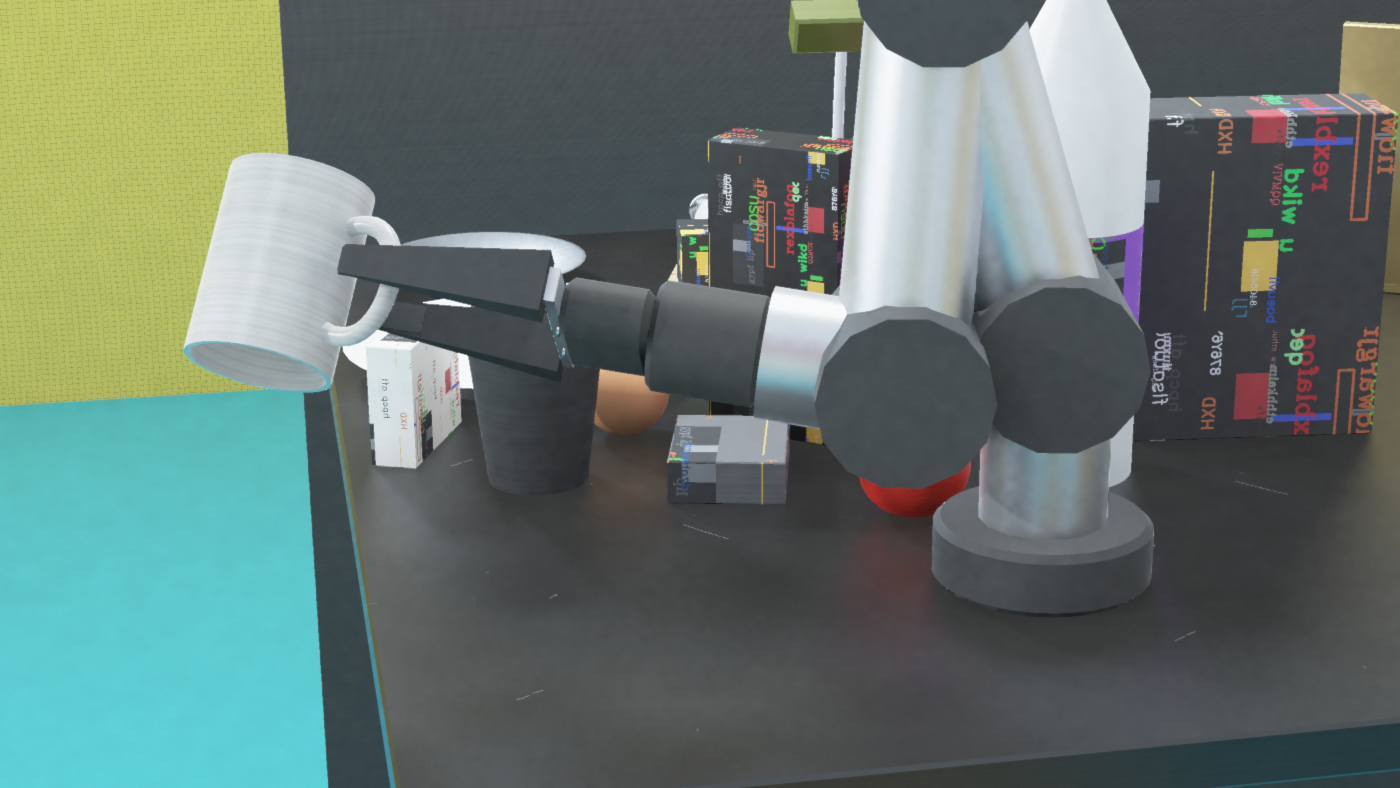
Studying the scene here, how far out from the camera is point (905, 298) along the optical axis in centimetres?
120.4

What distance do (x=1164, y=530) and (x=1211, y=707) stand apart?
0.229m

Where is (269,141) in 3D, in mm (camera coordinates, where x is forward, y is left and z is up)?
(4054, 719, 422)

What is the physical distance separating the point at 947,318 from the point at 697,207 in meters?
0.779

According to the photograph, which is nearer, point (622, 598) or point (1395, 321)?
point (622, 598)

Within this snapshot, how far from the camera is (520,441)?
142.4cm

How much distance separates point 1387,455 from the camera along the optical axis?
1.492 metres

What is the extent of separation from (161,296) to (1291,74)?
2.355 metres

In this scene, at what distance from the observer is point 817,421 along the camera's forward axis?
123.3 cm

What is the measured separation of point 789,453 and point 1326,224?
35.7cm

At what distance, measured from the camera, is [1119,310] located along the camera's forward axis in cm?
121.7

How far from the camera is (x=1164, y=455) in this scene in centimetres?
149.6

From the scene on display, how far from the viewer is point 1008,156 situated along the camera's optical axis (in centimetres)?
120.8

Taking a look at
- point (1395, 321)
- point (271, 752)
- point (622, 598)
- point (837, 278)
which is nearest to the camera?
point (622, 598)

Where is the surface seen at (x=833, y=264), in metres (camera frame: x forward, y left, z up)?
(1.478, -0.081, 0.079)

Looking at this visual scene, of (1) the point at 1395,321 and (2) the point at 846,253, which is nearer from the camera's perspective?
(2) the point at 846,253

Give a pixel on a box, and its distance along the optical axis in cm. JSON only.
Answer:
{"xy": [728, 460], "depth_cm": 141.6}

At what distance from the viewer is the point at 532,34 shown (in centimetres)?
211.3
